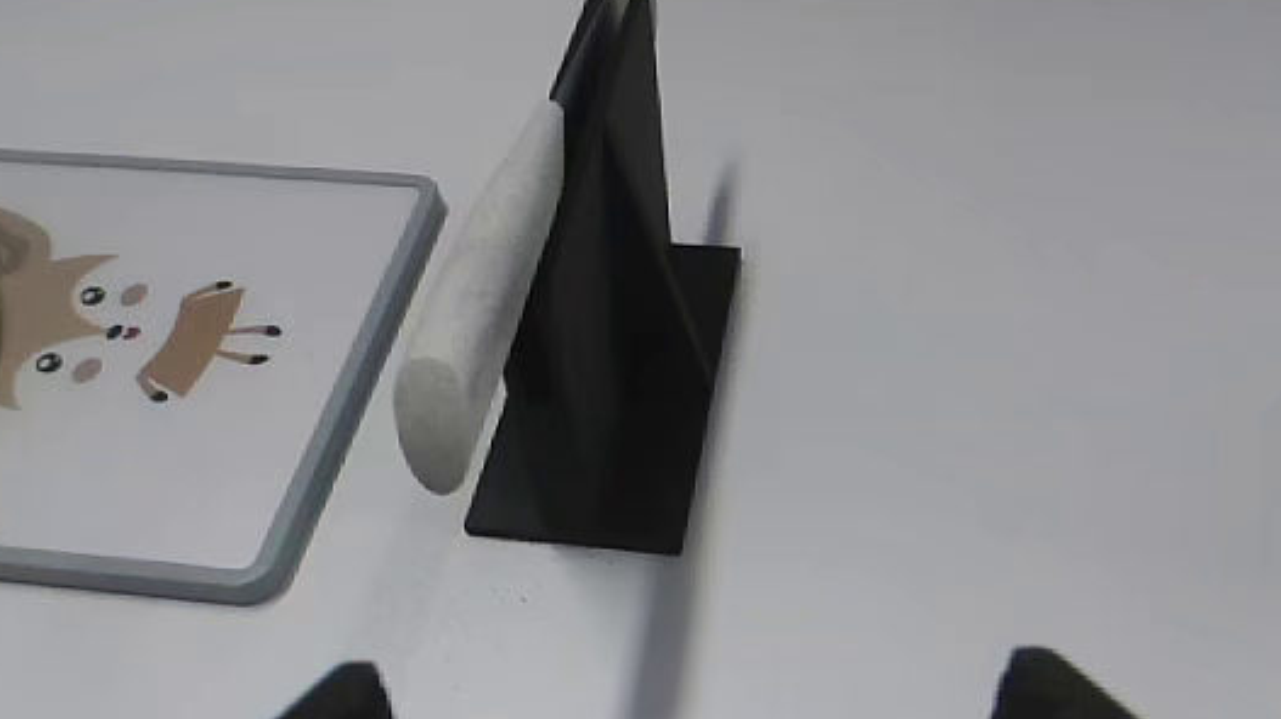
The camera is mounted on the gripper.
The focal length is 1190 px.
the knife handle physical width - 2.4 cm
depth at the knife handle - 28.5 cm
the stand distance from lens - 41.6 cm
